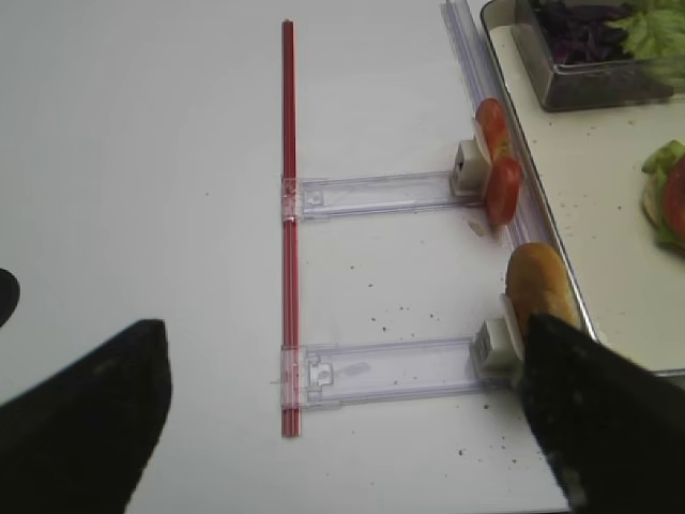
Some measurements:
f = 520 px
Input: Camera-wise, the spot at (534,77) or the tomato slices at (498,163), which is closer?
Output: The tomato slices at (498,163) is nearer the lens.
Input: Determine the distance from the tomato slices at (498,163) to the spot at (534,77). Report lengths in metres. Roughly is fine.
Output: approx 0.15 metres
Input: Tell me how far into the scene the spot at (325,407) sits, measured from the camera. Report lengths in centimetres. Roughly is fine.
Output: About 32 centimetres.
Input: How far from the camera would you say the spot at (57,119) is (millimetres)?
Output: The camera is 469 millimetres from the spot at (57,119).
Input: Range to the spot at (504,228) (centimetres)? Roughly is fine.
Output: 38 centimetres or so.
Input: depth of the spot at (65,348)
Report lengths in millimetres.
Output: Estimated at 350 millimetres.
